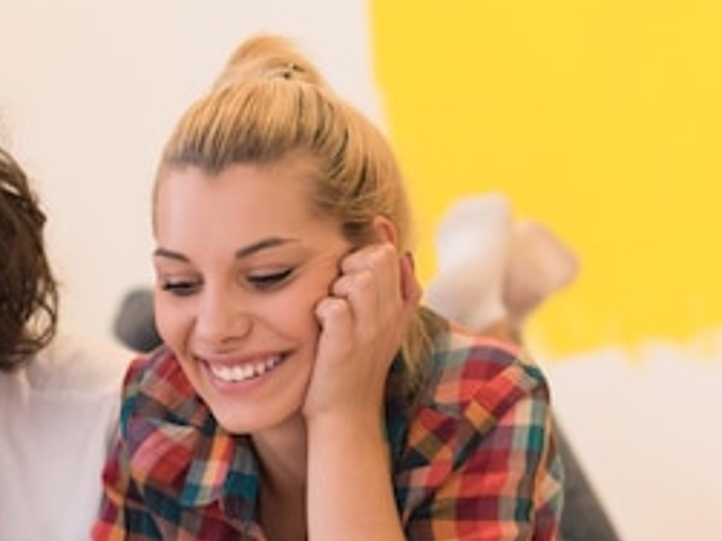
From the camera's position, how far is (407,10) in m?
3.55

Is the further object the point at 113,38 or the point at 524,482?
the point at 113,38

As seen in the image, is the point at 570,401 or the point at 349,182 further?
the point at 570,401

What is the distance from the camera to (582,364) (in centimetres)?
349

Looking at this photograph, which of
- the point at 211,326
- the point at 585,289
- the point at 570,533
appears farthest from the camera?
the point at 585,289

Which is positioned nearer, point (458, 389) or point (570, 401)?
point (458, 389)

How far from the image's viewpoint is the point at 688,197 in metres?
3.47

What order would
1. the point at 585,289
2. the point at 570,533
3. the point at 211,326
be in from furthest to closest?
the point at 585,289
the point at 570,533
the point at 211,326

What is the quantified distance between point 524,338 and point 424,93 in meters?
0.37

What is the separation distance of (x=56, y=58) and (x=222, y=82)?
1.77m

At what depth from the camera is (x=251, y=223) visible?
173 cm

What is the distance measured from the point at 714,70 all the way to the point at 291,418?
5.95 ft

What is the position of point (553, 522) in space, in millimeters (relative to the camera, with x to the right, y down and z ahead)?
(146, 190, 1907)

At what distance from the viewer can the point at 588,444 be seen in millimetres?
3489

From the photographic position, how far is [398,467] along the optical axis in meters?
1.80

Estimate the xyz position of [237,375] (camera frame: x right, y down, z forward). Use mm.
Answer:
(-85, 72, 1728)

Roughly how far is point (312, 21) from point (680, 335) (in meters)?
0.68

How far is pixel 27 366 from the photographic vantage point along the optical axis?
2.03 metres

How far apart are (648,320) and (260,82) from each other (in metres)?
1.73

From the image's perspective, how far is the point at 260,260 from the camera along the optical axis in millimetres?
1727

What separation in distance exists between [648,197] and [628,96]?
5.6 inches

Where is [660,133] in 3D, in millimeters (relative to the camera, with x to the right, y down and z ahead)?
(413, -189, 3476)

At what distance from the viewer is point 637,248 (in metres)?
3.47
